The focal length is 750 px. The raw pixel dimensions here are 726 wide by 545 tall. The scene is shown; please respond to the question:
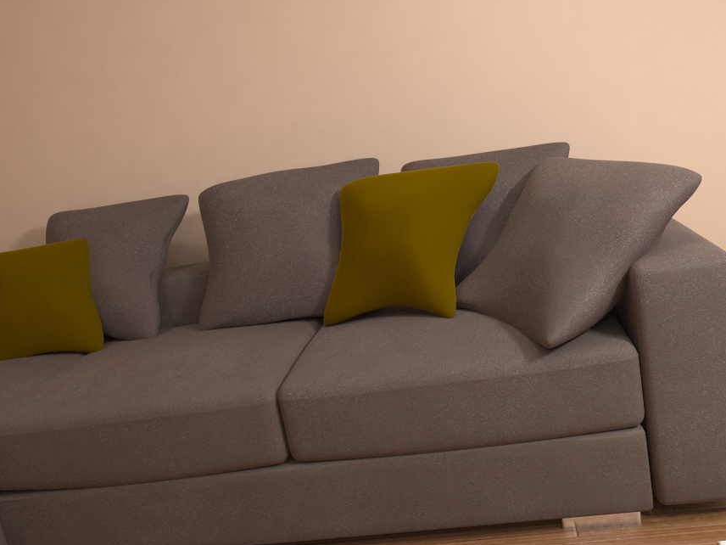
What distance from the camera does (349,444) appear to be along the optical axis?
2.18 metres

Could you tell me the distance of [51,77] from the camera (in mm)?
3566

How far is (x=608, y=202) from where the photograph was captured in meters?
2.10

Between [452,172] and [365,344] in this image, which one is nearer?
[365,344]

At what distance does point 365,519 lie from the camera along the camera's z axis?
2235 millimetres

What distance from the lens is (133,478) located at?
90.8 inches

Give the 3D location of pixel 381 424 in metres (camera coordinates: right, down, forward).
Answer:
(0.05, 0.44, 2.15)

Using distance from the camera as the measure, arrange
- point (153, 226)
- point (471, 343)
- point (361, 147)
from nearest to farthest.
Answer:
point (471, 343)
point (153, 226)
point (361, 147)

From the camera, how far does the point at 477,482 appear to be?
2.16 m

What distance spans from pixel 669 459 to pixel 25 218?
3135mm

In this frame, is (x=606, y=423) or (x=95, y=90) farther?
(x=95, y=90)

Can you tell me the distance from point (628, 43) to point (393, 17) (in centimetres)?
101

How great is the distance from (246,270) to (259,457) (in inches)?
34.3

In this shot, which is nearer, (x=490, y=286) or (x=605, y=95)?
(x=490, y=286)

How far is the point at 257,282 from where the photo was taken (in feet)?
9.43

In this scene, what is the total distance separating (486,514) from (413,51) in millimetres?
2023

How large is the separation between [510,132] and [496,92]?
0.18 meters

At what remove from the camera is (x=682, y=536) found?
2050mm

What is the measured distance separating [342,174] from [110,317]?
44.3 inches

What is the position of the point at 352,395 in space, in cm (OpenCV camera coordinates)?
(-3, 35, 214)

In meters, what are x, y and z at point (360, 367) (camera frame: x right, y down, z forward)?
(-0.01, 0.28, 2.21)

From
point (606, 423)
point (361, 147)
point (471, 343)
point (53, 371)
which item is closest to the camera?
point (606, 423)

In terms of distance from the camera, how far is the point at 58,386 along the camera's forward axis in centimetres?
257
